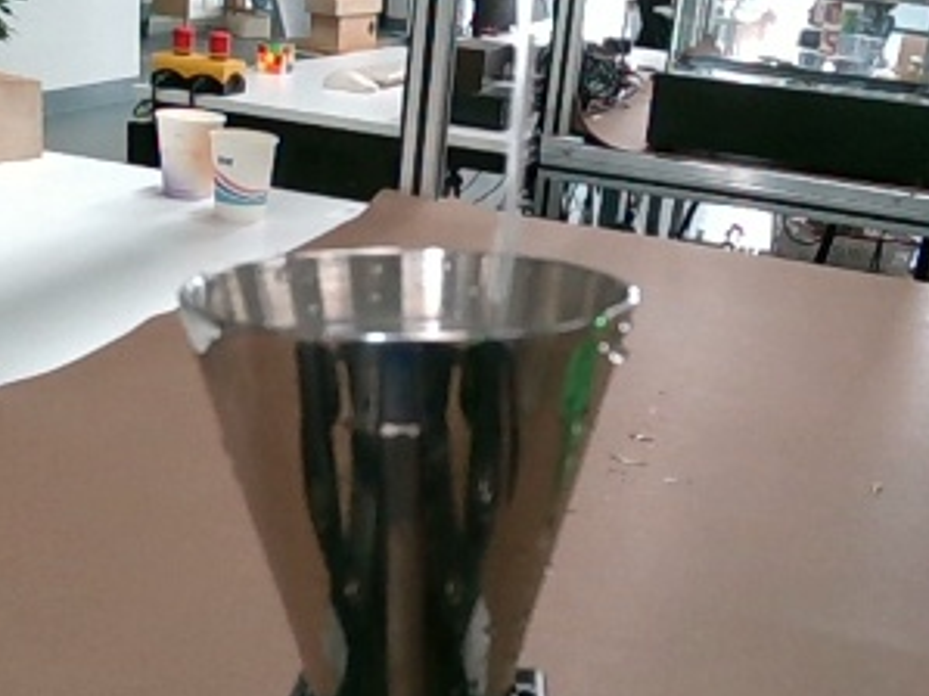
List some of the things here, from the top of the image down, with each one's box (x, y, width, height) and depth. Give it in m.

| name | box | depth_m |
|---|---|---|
| paper cup | [155, 106, 72, 96] | 1.275 |
| paper cup | [211, 127, 66, 94] | 1.243 |

